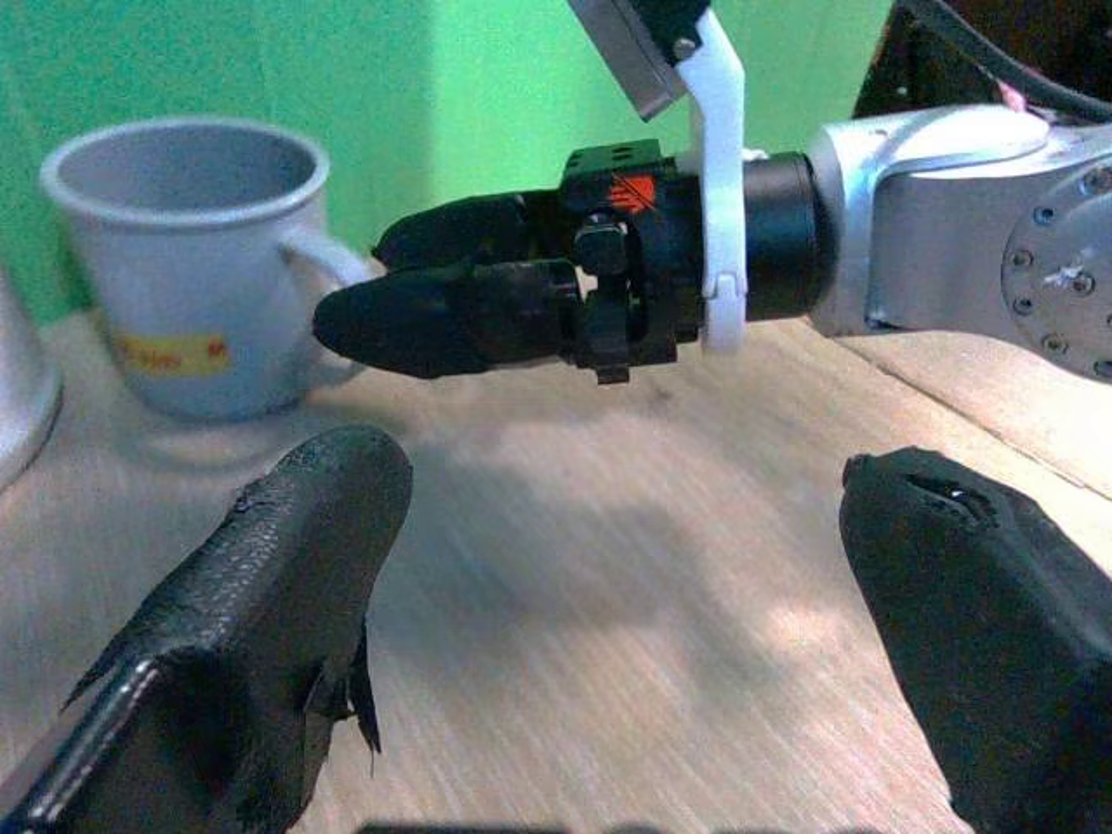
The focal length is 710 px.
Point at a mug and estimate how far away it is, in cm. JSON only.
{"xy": [183, 261], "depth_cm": 20.1}
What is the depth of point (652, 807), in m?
0.178
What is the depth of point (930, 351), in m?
0.348
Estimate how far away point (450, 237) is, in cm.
23.0
